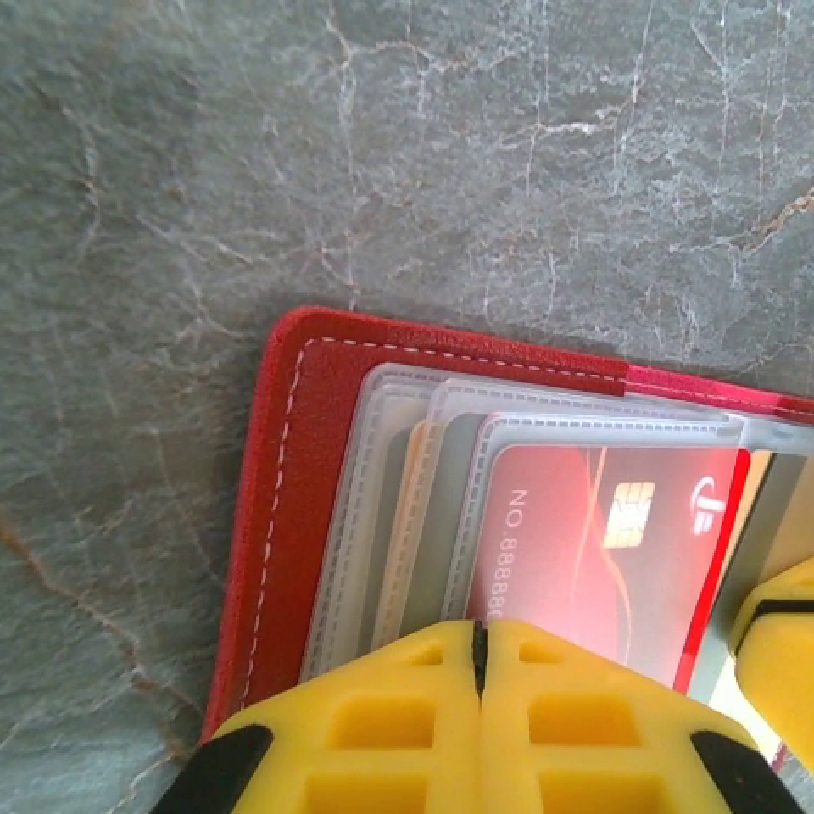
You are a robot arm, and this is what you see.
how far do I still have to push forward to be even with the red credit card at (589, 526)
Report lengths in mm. 15
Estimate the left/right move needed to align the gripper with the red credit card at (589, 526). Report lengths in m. right 0.017
